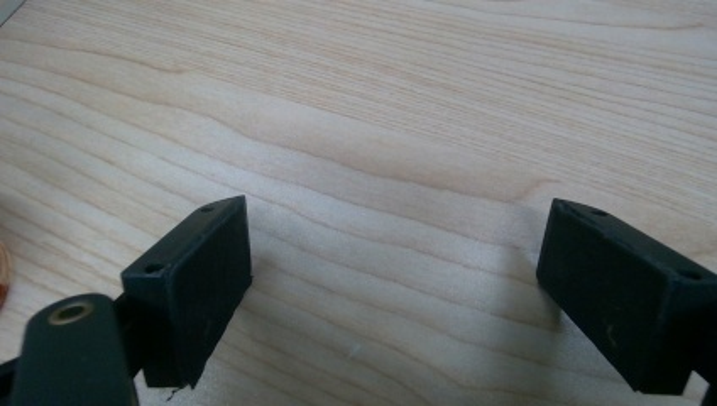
Of point column 27, row 134 and point column 188, row 367, the one nearer the lens is point column 188, row 367.
The distance from the camera to point column 459, row 230 is 10.6 centimeters.
The vector from point column 486, row 22 to point column 379, row 181 has a length of 8.7 centimeters.
In camera coordinates, point column 486, row 22 has a depth of 14.8 centimeters.
The direct distance between point column 278, row 246 and point column 188, row 367 works out to 4.5 centimeters.
In this image, the depth of point column 278, row 246 is roughly 10.5 centimeters.
